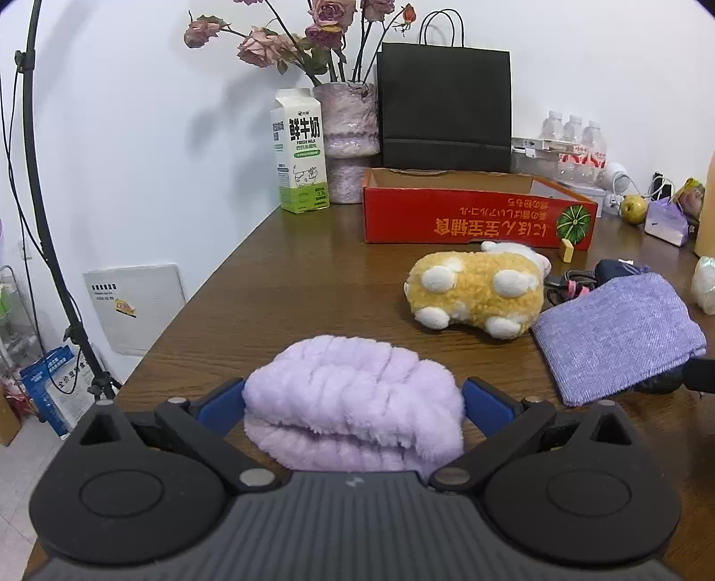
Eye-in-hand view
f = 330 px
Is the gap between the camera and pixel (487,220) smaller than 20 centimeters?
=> No
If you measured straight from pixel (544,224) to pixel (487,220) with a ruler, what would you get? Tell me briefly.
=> Looks like 8.3 centimeters.
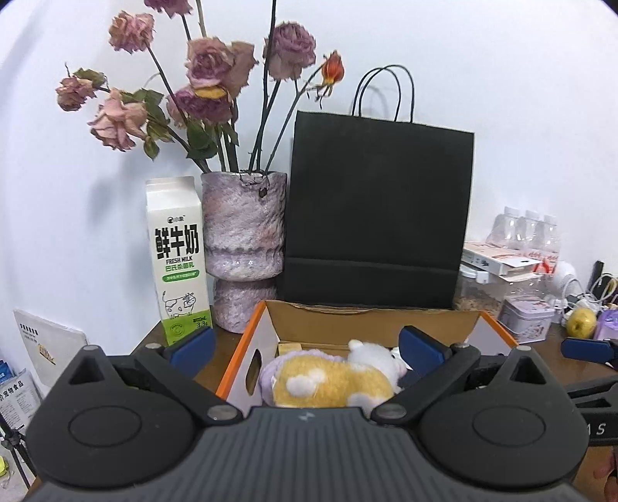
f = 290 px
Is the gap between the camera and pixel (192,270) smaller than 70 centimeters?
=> Yes
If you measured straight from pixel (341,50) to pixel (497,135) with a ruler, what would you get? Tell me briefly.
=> Looks like 33.1 centimeters.
